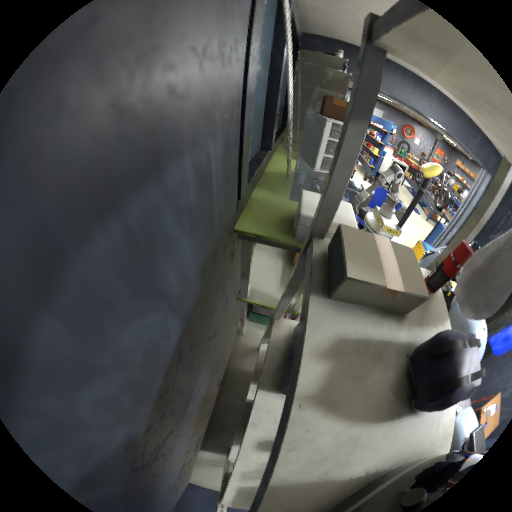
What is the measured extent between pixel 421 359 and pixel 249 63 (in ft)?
2.105

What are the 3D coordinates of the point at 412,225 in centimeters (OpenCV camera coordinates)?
(350.2, -68.3, 299.8)

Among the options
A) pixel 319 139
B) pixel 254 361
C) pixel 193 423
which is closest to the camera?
pixel 319 139

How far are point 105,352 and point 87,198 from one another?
0.151 meters

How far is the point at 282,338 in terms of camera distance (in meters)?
0.725

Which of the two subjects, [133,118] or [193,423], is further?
[193,423]

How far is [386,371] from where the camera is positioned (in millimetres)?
207

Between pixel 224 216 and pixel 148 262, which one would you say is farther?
pixel 224 216

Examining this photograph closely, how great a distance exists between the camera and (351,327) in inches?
10.27

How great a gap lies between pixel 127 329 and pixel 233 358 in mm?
1411

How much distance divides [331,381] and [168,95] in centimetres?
41.1

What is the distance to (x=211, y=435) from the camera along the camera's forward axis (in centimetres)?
89.5

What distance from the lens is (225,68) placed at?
0.186 metres

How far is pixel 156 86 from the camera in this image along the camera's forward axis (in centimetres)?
10.2

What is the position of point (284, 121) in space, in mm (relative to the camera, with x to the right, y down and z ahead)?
(269, -1270, 1389)

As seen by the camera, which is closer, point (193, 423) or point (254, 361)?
point (193, 423)

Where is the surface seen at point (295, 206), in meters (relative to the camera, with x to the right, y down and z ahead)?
(0.134, -0.168, 0.597)

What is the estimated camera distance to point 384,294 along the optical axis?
9.64 inches

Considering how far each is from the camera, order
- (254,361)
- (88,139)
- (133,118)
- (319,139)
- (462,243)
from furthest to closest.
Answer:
1. (254,361)
2. (319,139)
3. (462,243)
4. (133,118)
5. (88,139)

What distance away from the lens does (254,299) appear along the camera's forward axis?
2.954 feet

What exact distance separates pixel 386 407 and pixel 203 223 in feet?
1.518

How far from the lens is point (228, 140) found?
0.322 meters

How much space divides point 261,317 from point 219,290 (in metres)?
0.950
